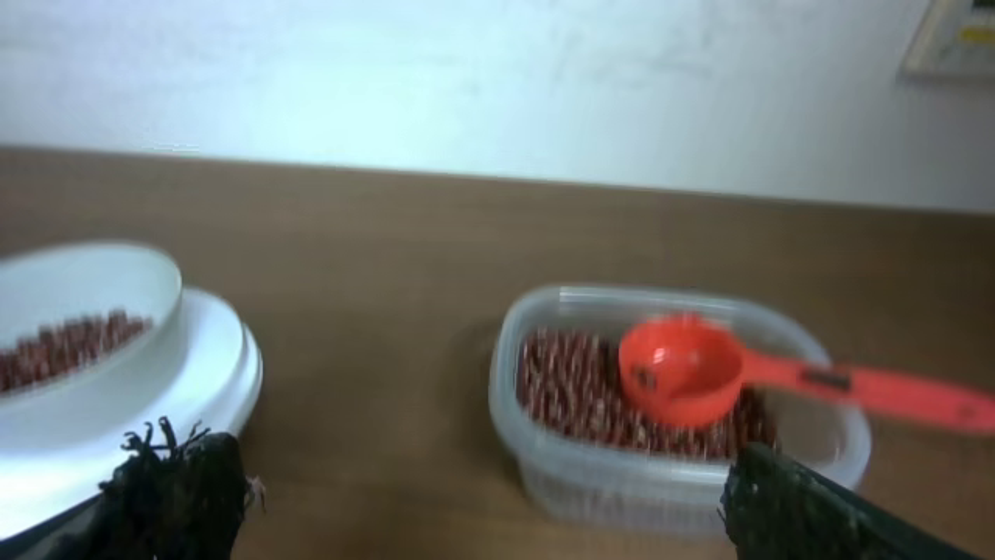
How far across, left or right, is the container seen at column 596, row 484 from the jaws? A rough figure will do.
0.04 m right
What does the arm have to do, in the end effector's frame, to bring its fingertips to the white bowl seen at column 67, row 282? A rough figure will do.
0.24 m left, then 0.05 m down, then 0.18 m forward
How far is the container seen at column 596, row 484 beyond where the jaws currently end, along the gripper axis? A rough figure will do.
Around 0.07 m
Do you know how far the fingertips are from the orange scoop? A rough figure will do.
Around 0.19 m
